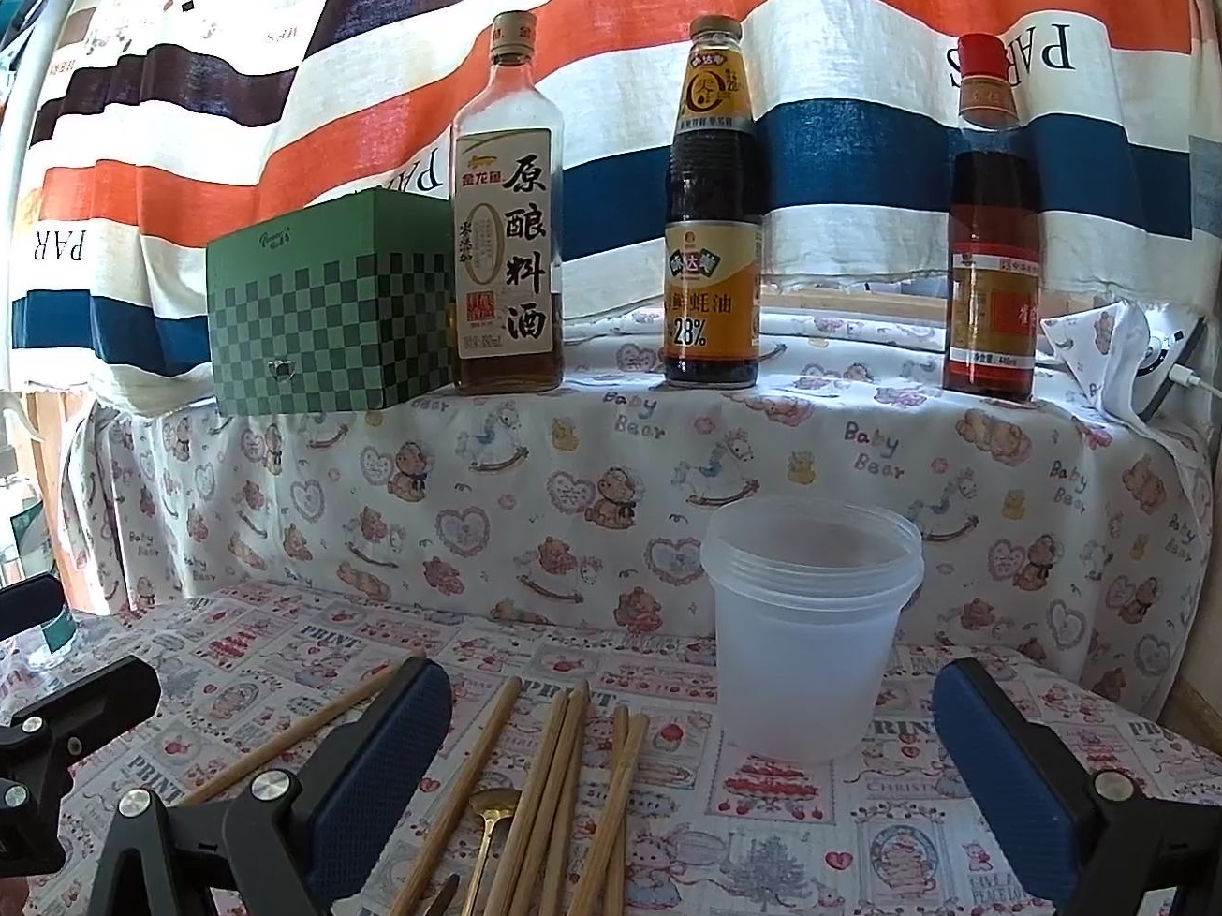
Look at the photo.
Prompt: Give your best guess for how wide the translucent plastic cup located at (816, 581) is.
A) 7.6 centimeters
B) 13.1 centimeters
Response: A

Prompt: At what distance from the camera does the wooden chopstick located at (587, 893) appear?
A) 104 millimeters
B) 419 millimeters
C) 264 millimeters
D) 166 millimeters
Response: D

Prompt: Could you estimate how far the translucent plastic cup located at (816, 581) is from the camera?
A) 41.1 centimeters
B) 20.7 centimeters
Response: B

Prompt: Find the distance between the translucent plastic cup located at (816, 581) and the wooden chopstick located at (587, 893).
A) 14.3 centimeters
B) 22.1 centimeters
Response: A

